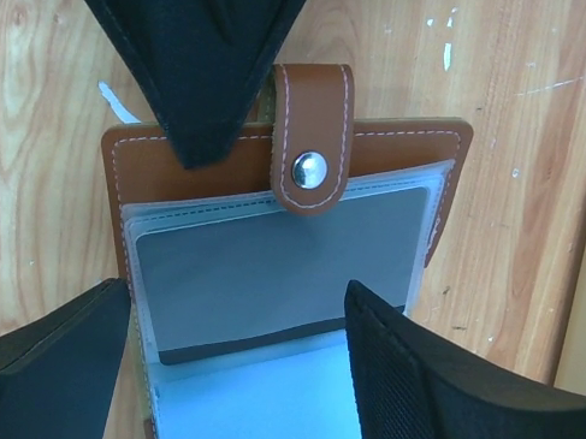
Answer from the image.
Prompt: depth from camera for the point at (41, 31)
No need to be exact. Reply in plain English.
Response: Roughly 14 centimetres.

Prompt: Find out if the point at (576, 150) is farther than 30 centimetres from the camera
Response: no

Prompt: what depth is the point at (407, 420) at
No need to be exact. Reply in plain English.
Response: 9 centimetres, roughly.

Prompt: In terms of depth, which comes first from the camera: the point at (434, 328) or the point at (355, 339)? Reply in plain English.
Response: The nearer one is the point at (355, 339).

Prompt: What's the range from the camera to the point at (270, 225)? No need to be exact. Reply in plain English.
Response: The point at (270, 225) sits about 15 centimetres away.

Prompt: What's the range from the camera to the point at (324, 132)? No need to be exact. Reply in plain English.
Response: Depth: 13 centimetres.

